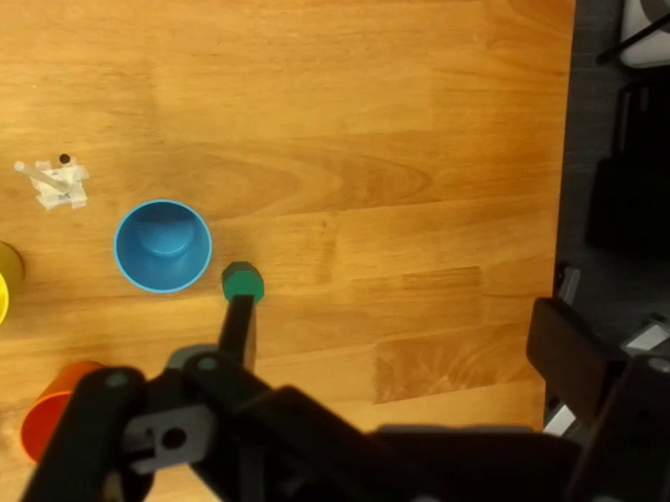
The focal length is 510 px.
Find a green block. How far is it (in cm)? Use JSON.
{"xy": [241, 277], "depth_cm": 48.1}
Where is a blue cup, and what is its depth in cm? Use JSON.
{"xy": [163, 238], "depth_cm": 49.4}
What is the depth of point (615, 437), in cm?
8.5
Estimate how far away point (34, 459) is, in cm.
42.7
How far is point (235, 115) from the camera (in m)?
0.484
